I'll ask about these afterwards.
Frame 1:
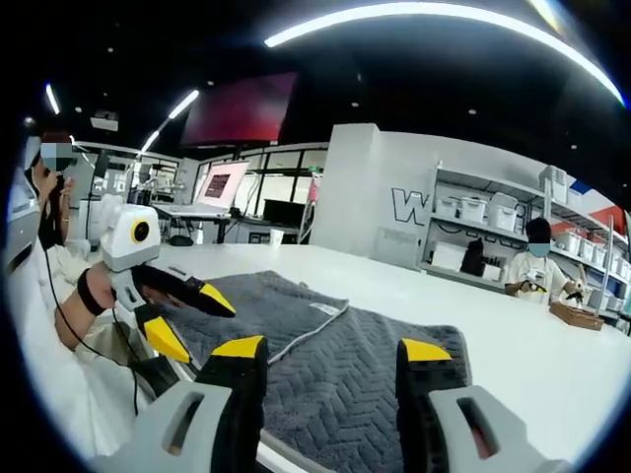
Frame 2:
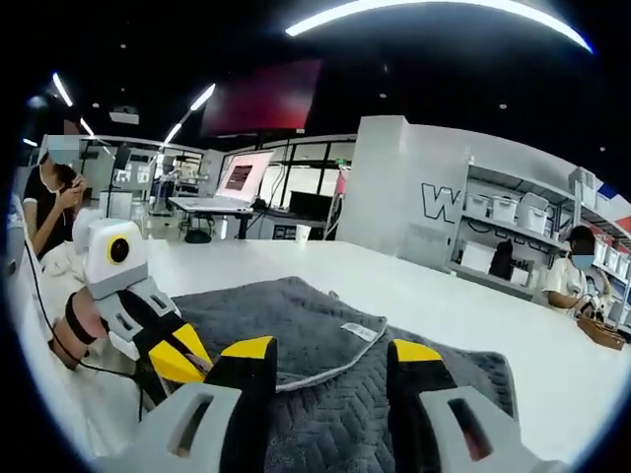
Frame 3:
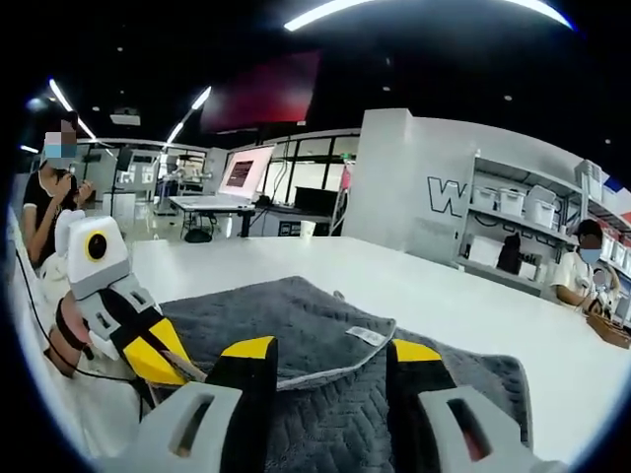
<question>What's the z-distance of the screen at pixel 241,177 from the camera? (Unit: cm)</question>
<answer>74.9 cm.</answer>
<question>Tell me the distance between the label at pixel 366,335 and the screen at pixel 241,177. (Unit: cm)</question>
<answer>74.2 cm.</answer>
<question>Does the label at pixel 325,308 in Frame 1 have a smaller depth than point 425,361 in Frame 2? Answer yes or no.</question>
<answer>No.</answer>
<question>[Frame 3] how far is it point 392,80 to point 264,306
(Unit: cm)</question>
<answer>288.7 cm.</answer>
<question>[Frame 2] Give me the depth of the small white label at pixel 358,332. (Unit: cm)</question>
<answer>29.0 cm.</answer>
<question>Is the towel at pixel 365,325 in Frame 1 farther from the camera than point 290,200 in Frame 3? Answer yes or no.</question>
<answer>No.</answer>
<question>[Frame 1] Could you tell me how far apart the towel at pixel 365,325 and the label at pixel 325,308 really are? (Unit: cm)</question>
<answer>7.8 cm.</answer>
